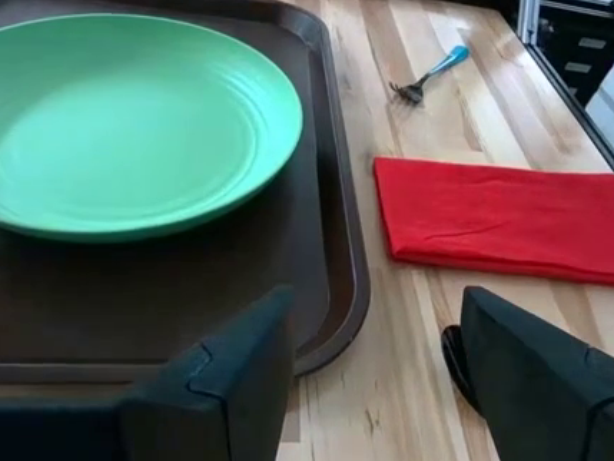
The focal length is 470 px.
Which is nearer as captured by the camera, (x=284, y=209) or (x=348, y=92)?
(x=284, y=209)

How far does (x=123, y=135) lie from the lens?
36.6 centimetres

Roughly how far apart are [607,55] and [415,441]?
2.714 ft

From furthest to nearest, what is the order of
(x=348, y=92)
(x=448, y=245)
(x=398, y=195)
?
(x=348, y=92) > (x=398, y=195) > (x=448, y=245)

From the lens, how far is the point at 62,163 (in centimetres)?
33.7

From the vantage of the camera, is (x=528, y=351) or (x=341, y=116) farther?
(x=341, y=116)

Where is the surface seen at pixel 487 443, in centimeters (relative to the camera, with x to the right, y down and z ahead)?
(9.6, 11.3, 23.8)

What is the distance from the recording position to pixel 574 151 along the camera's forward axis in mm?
462

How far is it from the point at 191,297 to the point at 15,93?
23.0cm

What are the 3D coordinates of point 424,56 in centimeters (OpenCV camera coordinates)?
(14.6, -21.5, 56.3)

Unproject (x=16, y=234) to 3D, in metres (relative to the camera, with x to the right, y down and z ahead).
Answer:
(-0.175, 0.002, 0.294)

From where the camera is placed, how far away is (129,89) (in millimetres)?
404

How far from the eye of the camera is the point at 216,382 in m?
0.063

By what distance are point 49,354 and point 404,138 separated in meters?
0.328

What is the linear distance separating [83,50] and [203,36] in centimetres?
10.1

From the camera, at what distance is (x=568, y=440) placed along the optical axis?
6.2 centimetres

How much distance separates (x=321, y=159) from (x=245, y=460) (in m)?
0.327

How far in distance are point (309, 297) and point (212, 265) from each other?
0.064 meters

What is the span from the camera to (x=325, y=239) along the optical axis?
32.4 centimetres

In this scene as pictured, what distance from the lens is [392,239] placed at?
0.322m

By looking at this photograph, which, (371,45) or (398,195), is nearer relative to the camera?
(398,195)

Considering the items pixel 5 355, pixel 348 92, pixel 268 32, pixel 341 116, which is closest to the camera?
pixel 5 355

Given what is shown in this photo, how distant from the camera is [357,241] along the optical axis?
30.3 centimetres
